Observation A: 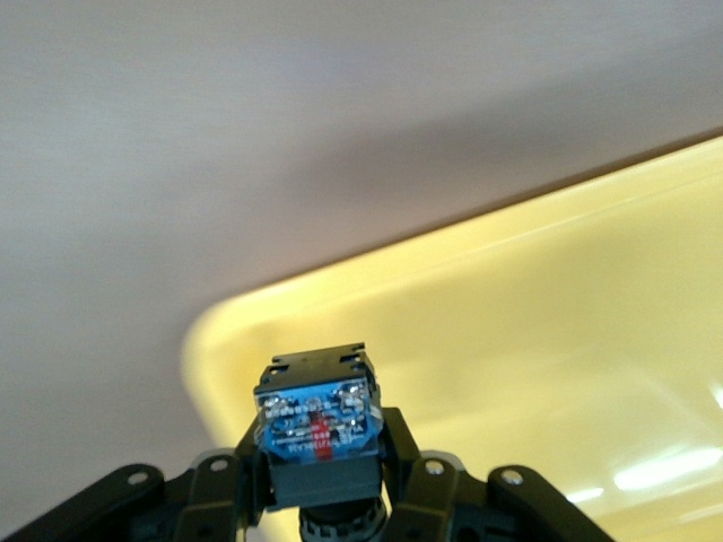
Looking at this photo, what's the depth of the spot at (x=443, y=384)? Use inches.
9 in
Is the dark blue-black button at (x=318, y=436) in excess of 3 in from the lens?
yes
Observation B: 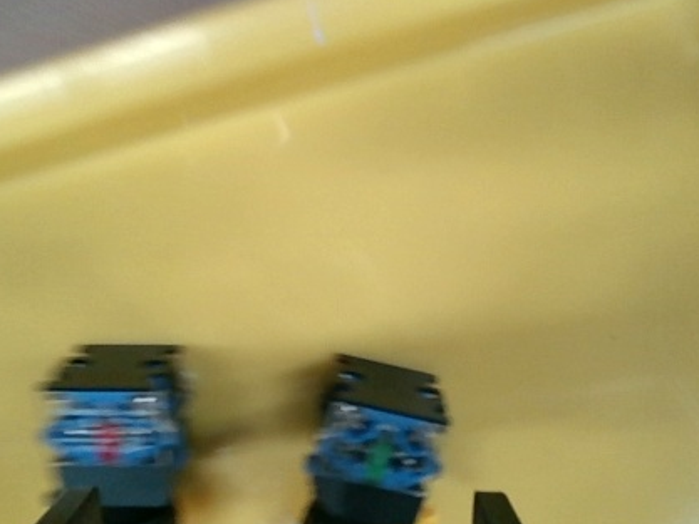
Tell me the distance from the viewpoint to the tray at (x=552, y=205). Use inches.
7 in
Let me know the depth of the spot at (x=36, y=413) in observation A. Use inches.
9 in
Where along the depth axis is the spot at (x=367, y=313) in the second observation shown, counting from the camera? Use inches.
8 in
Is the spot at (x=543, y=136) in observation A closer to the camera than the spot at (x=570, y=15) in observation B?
no
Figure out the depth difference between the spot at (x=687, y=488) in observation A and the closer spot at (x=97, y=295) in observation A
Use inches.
2 in
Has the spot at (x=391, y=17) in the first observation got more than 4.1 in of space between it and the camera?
yes
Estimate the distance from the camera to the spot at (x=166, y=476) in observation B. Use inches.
7 in
